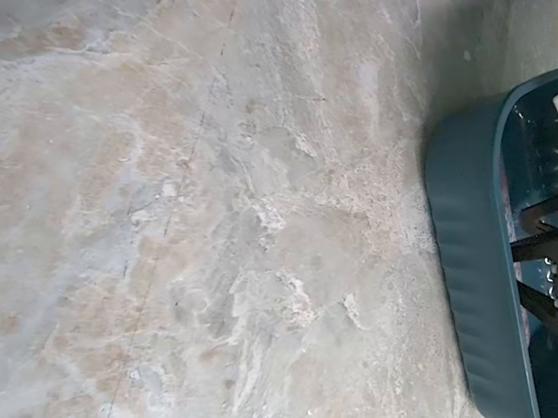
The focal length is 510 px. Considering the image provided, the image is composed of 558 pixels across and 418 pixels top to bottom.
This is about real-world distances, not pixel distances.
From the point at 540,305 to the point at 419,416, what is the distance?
0.106 metres

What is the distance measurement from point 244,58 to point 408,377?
20.7cm

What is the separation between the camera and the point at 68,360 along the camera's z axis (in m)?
0.221

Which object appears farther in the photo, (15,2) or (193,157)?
(193,157)

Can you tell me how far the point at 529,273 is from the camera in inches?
12.47

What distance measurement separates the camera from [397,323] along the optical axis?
0.316 m

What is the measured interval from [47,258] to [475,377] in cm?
26.4

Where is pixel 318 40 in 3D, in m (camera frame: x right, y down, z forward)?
(0.023, -0.085, 0.281)

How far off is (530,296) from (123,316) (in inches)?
9.38

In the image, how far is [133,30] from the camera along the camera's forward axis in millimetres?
232

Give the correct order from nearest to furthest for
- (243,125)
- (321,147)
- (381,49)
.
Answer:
(243,125), (321,147), (381,49)

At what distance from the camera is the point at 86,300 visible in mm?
224

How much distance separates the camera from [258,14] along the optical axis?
0.262 meters

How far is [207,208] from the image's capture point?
249 mm

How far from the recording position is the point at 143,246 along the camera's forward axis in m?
0.235

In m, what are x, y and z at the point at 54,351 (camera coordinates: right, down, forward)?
(-0.078, 0.049, 0.219)

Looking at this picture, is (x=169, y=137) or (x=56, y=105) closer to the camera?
(x=56, y=105)

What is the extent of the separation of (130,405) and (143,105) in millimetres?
116

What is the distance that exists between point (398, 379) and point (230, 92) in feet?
0.628

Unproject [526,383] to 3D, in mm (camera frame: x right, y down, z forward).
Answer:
(151, 101, 288)

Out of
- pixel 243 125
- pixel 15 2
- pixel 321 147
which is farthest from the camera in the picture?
pixel 321 147

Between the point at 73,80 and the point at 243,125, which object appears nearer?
the point at 73,80

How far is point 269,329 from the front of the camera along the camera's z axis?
26.7 centimetres
